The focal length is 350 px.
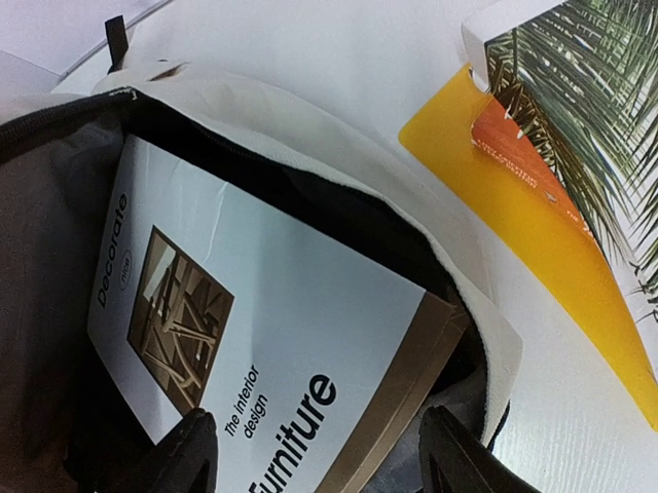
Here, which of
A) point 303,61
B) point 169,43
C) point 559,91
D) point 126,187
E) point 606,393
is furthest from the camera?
point 169,43

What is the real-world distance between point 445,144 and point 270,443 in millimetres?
180

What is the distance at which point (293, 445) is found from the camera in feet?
0.410

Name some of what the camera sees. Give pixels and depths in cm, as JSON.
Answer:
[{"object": "yellow folder", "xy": [535, 236], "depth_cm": 16.6}, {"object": "palm-leaf book", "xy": [576, 92], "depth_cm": 10.7}]

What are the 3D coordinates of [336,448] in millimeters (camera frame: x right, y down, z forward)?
(6, 74, 116)

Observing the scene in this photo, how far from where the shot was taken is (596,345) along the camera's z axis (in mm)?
144

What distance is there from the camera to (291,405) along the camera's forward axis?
5.00 inches

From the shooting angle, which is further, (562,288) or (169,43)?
(169,43)

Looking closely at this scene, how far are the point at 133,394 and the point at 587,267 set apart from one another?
0.268 meters

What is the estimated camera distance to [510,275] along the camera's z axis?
171 mm

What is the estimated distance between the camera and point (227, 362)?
0.471ft

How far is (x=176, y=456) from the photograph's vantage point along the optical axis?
0.064 meters

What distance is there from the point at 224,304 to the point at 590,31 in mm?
204

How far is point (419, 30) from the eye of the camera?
8.05 inches

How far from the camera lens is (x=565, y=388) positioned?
15.0cm

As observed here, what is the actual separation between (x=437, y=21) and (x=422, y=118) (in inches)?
3.12

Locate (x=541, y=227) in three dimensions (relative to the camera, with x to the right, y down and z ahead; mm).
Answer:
(118, -11, 165)

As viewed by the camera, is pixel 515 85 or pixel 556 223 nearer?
pixel 515 85
